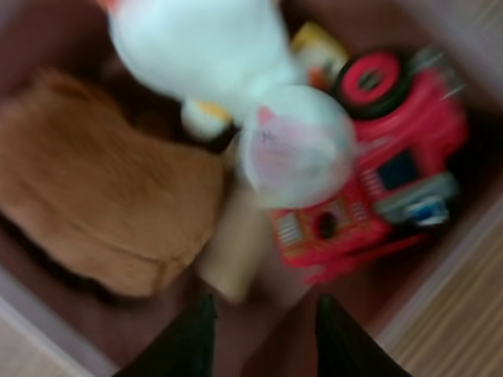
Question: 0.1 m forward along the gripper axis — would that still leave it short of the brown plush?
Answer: no

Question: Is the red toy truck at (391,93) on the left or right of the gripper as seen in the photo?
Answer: Going by the photo, right.

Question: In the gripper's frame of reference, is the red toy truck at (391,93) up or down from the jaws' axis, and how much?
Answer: The gripper should go 0.047 m up.

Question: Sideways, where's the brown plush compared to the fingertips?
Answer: It comes to 0.063 m left.

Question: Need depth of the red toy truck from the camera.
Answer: The depth is 0.135 m.

